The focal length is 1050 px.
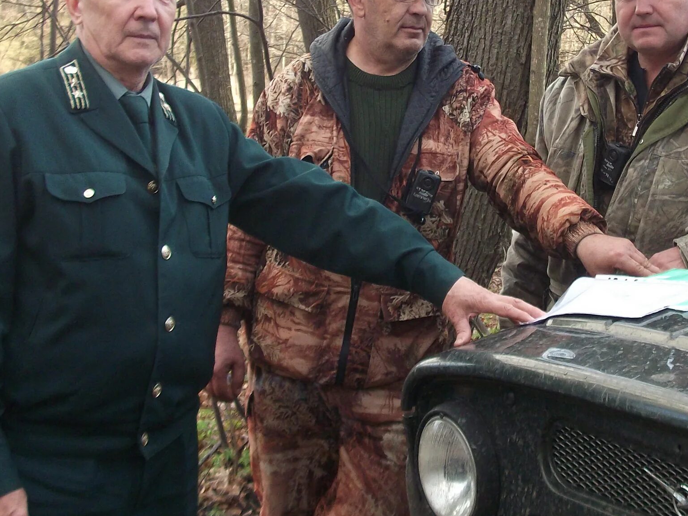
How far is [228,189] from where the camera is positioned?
2.69m

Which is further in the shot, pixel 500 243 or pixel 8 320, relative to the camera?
pixel 500 243

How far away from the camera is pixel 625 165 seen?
313 centimetres

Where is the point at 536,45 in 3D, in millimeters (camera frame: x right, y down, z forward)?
(804, -890, 4307)

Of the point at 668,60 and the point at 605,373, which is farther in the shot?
the point at 668,60

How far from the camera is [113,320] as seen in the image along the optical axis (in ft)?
7.63

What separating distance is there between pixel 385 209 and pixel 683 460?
126cm

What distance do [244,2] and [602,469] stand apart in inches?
407

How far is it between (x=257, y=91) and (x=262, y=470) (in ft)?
14.2

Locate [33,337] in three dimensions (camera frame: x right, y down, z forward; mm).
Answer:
(-635, 161, 2280)

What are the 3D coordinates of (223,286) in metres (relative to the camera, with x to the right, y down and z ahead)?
(-0.29, 0.07, 2.65)

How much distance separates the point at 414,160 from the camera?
117 inches

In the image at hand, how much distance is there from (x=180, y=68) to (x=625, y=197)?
444cm

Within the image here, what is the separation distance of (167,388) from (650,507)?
1.15m

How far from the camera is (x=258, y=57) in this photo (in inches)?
291

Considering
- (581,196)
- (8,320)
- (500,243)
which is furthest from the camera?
(500,243)

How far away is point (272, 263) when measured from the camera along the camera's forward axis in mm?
3030

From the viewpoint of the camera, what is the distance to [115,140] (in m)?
2.40

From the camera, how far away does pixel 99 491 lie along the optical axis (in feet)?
7.85

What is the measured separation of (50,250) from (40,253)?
3 cm

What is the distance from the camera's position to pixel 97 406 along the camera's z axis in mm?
2347

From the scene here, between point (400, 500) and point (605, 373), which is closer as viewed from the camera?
point (605, 373)

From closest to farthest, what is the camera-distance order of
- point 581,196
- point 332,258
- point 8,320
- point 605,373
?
point 605,373 → point 8,320 → point 332,258 → point 581,196
